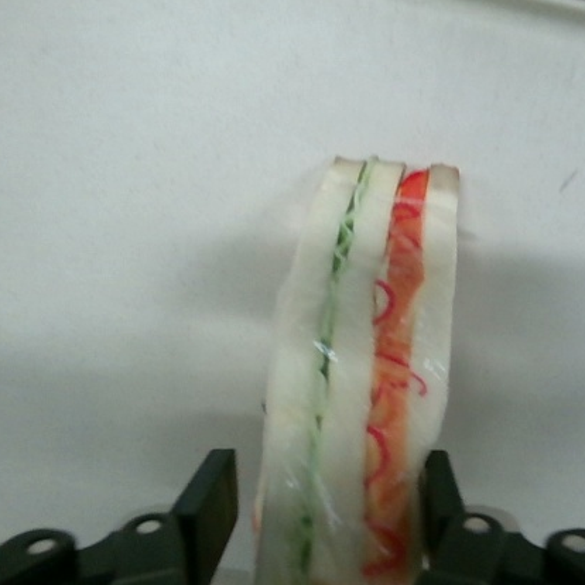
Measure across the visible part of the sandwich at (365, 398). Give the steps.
Actual size ≈ 4.8 cm
Edges: (265, 390), (447, 405)
Size in pixels = √((447 - 265)² + (405 - 390)²) = 183 px
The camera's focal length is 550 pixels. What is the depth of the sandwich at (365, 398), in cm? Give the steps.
Distance from the camera = focal length × actual size / size in pixels = 550 × 4.8 / 183 = 14.4 cm
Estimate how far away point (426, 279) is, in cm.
15.2
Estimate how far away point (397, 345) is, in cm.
14.4
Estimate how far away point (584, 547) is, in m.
0.10
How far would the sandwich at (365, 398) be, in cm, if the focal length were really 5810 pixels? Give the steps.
Distance from the camera = focal length × actual size / size in pixels = 5810 × 4.8 / 183 = 152.4 cm
